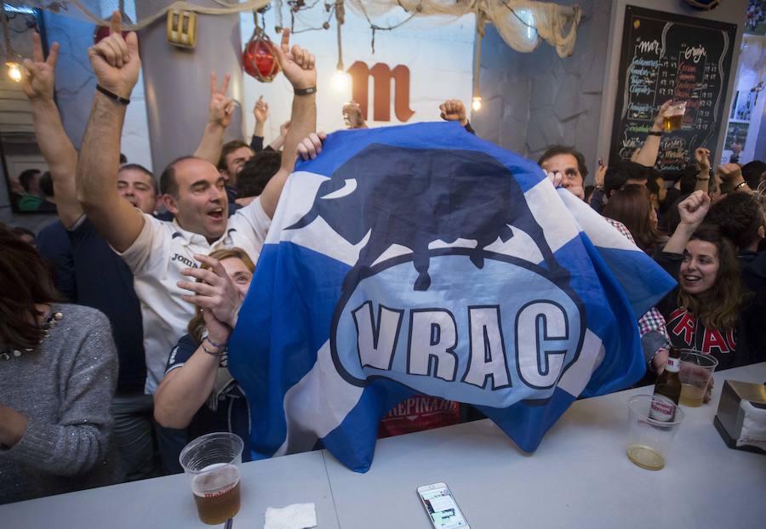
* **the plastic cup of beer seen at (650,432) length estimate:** 14 cm
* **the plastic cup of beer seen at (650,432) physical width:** 9 cm
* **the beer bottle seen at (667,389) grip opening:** 6 cm
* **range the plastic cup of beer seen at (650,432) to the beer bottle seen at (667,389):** 23 cm
